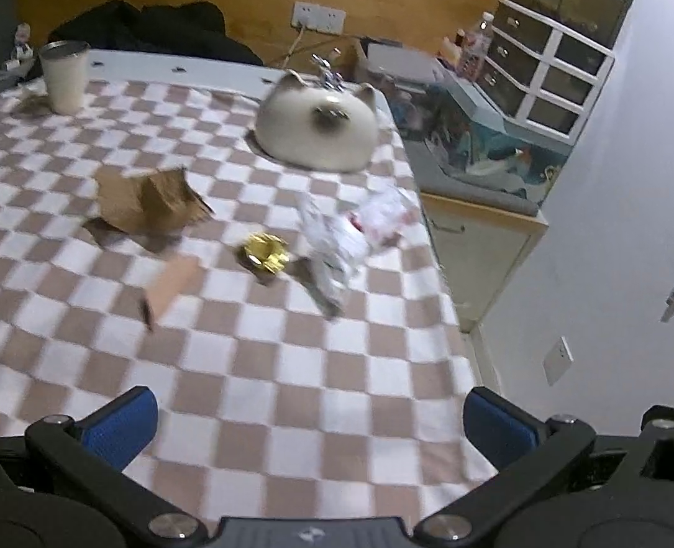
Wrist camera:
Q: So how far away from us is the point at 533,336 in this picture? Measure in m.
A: The camera is 1.214 meters from the point at 533,336.
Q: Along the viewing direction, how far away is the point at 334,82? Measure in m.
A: Its depth is about 0.590 meters.
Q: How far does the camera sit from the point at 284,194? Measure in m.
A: Close to 0.559 meters.
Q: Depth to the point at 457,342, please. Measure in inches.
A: 16.6 inches from the camera.
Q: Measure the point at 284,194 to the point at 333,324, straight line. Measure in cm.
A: Somewhere around 20.9 centimeters.
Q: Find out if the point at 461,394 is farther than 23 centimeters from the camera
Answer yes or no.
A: Yes.
